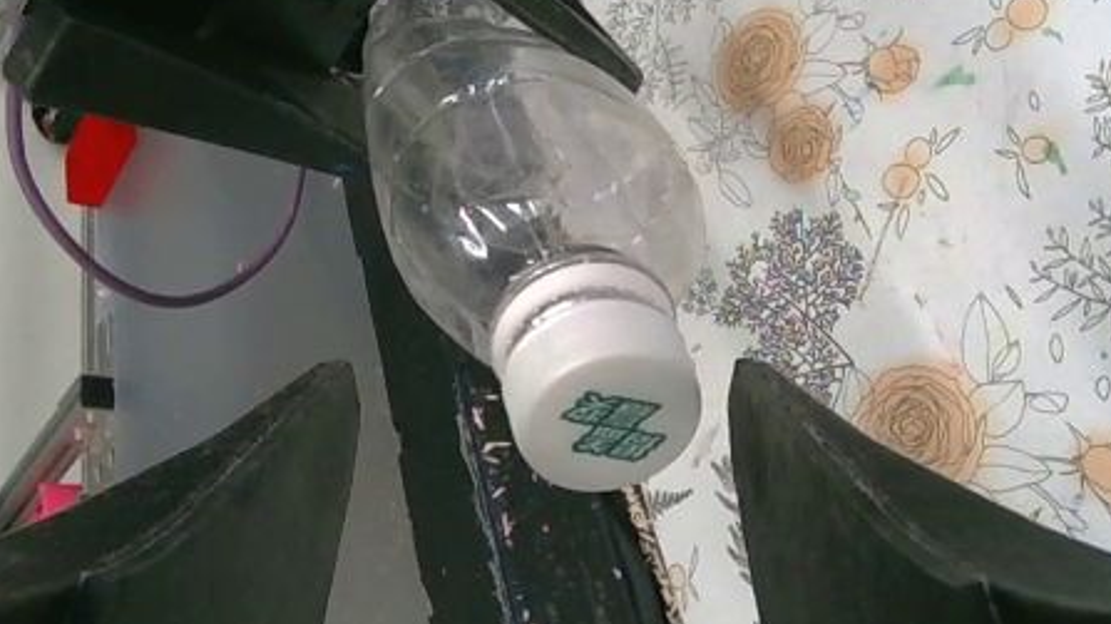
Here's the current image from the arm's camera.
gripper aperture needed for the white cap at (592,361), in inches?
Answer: approximately 1.1 inches
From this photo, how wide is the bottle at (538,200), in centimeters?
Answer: approximately 5.8 centimeters
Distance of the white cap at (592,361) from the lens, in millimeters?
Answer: approximately 141 millimeters
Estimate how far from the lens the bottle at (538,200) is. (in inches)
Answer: approximately 6.7 inches
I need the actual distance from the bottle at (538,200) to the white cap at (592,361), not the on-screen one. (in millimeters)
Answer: approximately 40 millimeters
